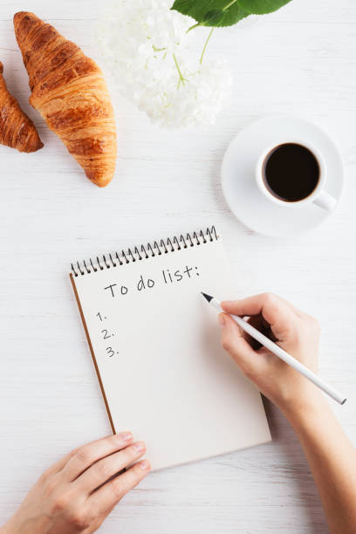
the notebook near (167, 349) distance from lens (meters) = 0.617
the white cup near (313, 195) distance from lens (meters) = 0.560
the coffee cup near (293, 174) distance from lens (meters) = 0.578
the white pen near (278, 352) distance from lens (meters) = 0.555
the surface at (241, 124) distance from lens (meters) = 0.624
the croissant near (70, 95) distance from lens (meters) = 0.577
